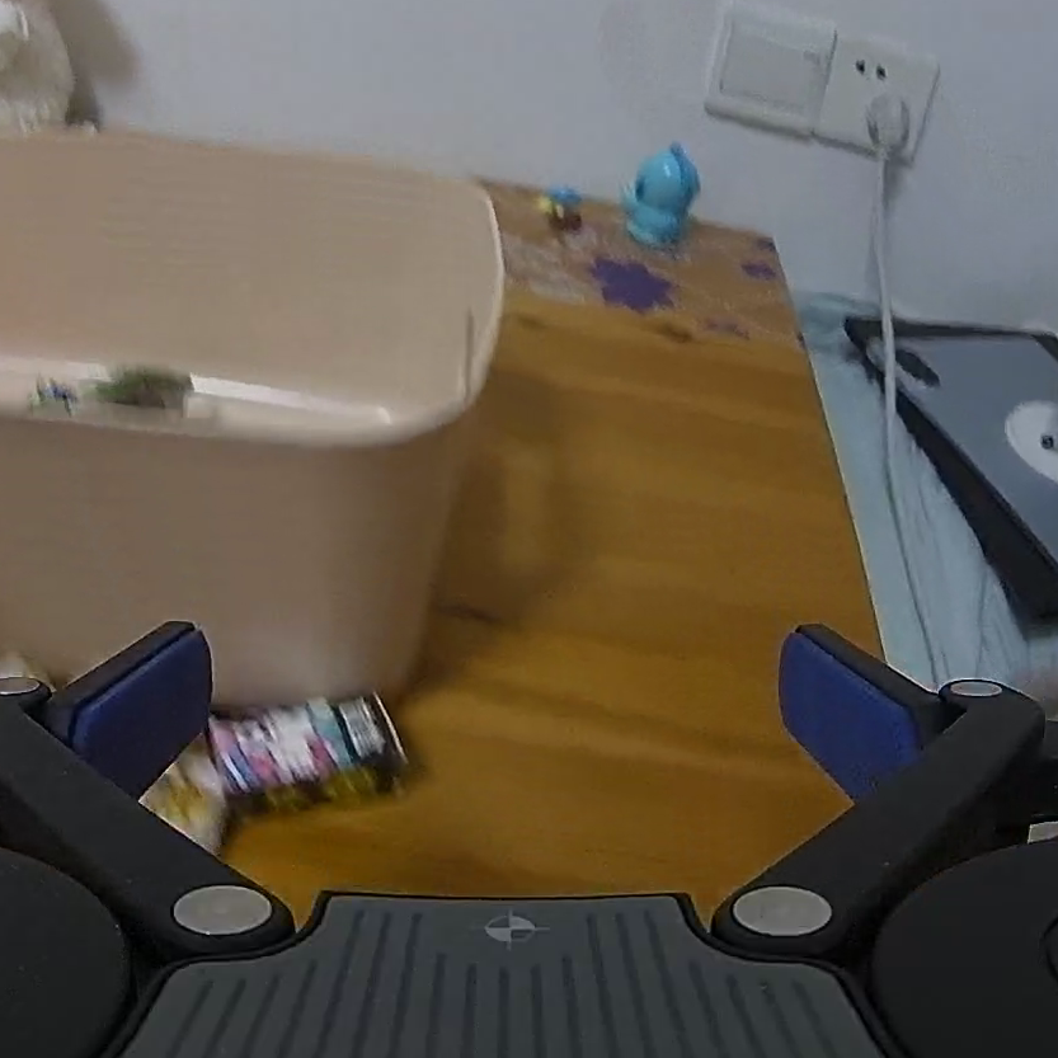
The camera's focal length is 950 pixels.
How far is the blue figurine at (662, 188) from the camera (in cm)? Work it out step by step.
True size ≈ 7.5 cm
Edge pixels: (643, 244), (677, 145)
Size in pixels = √((677 - 643)² + (244 - 145)²) = 105 px
Depth = focal length · true size / size in pixels = 950 · 7.5 / 105 = 67.9 cm
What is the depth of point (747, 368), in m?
0.527
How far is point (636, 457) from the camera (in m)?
0.436
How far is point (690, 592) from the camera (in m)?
0.363
